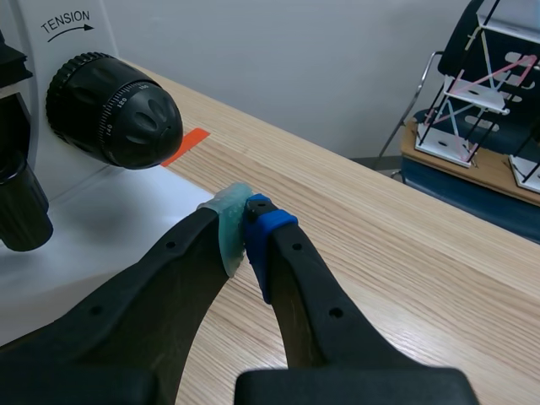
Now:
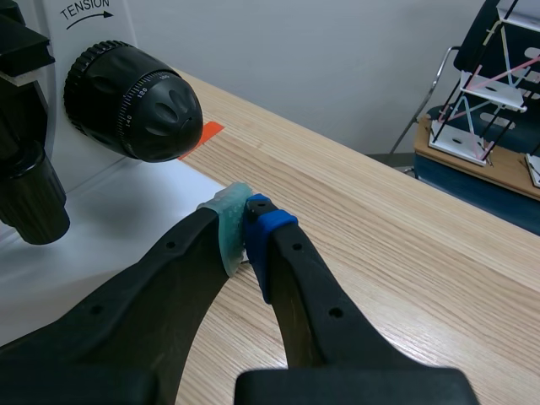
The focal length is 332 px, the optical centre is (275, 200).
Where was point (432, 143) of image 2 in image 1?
[418, 145]
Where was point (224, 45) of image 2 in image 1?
[212, 52]
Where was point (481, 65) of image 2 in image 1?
[463, 69]
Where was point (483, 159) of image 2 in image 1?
[468, 161]
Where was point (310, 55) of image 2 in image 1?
[298, 61]
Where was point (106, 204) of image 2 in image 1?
[90, 211]
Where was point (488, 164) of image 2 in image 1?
[473, 165]
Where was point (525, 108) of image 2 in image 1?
[507, 110]
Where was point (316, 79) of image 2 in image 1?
[304, 84]
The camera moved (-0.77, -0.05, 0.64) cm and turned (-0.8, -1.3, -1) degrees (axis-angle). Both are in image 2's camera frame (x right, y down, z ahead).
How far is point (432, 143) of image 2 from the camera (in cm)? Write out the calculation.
Match in image 1: (418, 145)
Lens distortion: small
Without the rotation = (418, 145) rotated by (0.8, 1.3, 1) degrees = (428, 142)
Disparity in x = 428 - 432 = -4 px, too small to triangulate
Depth: about 92.7 cm
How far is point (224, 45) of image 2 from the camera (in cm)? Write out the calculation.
Match in image 1: (212, 52)
Lens distortion: small
Without the rotation = (212, 52) rotated by (0.8, 1.3, 1) degrees = (222, 46)
Disparity in x = 222 - 224 = -2 px, too small to triangulate
Depth: about 108.5 cm
